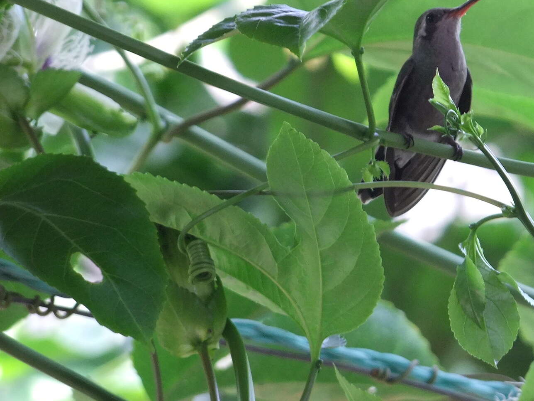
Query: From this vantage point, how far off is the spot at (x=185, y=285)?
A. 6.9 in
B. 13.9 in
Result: B
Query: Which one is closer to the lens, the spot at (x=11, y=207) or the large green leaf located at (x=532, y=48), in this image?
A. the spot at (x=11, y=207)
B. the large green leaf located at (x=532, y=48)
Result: A
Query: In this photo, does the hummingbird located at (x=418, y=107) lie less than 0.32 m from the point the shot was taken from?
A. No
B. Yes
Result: A
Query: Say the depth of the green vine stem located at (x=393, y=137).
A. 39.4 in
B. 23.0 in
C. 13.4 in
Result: C
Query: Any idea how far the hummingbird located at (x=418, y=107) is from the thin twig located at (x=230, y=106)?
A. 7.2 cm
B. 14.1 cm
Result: A
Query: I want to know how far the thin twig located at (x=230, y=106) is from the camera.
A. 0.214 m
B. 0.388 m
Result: B
